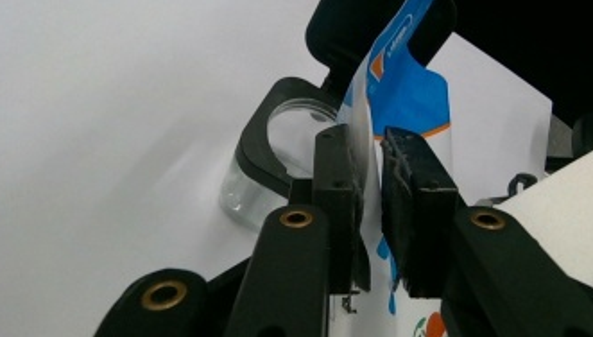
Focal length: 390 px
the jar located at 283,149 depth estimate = 228 mm
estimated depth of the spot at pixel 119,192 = 260 mm
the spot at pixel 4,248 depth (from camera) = 228 mm
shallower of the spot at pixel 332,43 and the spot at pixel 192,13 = the spot at pixel 332,43
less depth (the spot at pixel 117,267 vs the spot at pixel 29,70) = the spot at pixel 117,267
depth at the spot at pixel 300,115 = 240 mm
